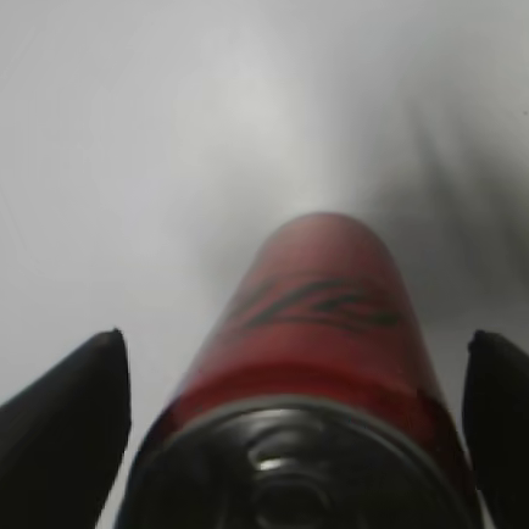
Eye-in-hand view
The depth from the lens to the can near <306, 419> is 85 mm.
